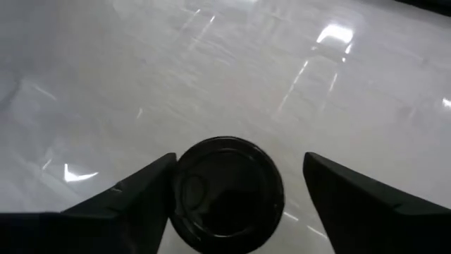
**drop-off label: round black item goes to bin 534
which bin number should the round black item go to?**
bin 534

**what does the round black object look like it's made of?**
it looks like it's made of smooth plastic.

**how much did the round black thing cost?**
can't tell from the photo

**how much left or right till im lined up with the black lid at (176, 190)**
Should be 29 mm to the left.

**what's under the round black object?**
a shiny pale grey surface

